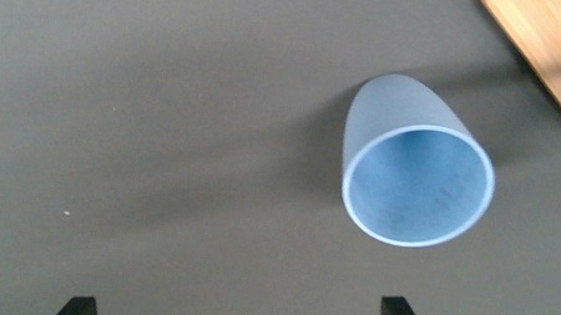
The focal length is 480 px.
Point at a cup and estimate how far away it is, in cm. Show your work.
Pixel: (417, 176)
Edge pixels: (352, 105), (459, 233)
Size in pixels = √((459 − 352)² + (233 − 105)²) = 167 px
Physical size ≈ 10.1 cm
Depth = focal length × physical size / size in pixels = 480 × 10.1 / 167 = 29.0 cm
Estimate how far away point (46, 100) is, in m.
0.353
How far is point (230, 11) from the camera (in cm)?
31.9
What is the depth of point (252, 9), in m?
0.317
